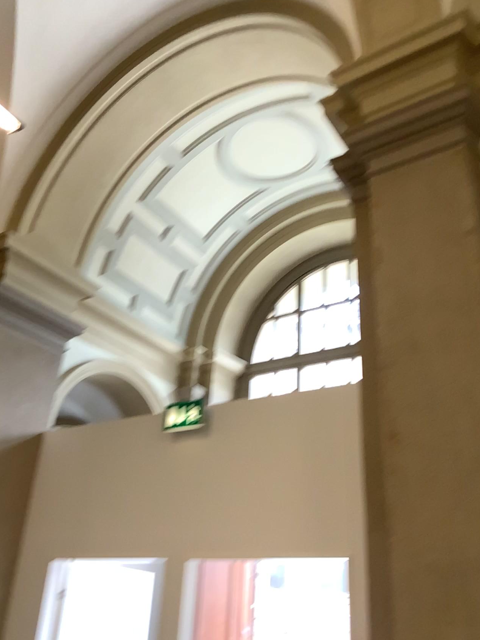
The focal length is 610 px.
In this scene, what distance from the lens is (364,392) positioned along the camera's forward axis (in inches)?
125

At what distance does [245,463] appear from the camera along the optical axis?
433cm

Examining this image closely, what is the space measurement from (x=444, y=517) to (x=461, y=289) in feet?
3.43

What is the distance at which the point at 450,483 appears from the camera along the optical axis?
254 cm

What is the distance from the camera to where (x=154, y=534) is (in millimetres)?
4522

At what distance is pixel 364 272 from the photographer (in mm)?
3455

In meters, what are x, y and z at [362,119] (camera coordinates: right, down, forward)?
(0.73, -1.21, 3.63)

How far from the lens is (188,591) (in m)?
4.20

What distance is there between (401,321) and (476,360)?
438mm

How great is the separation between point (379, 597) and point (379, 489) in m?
0.47

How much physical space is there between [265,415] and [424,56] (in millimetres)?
2569

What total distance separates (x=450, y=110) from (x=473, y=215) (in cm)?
68

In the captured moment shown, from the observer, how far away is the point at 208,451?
179 inches

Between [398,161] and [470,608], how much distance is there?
7.42 feet

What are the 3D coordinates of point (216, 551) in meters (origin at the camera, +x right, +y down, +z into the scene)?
(-0.16, 1.59, 4.17)

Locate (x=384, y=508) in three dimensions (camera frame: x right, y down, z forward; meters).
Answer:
(0.67, 0.87, 2.79)

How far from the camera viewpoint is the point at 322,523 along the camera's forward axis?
3.84 metres

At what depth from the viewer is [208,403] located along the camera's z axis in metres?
4.75
